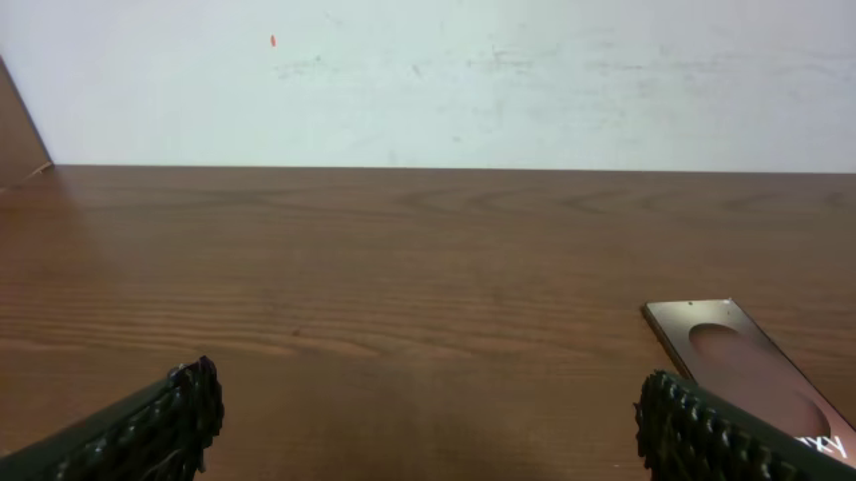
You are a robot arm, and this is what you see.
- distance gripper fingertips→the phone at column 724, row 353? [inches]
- 12.2 inches
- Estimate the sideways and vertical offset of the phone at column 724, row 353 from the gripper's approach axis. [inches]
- 8.4 inches to the right, 5.5 inches down
